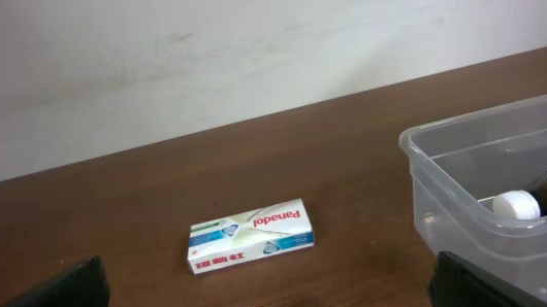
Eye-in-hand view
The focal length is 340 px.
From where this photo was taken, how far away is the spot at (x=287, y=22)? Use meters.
0.571
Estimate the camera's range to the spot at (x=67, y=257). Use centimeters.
39.8
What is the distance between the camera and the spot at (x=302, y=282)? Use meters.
0.297
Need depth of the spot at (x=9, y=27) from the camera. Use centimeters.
52.1
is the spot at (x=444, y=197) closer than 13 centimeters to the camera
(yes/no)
No
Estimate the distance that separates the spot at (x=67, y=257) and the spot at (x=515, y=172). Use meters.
0.512
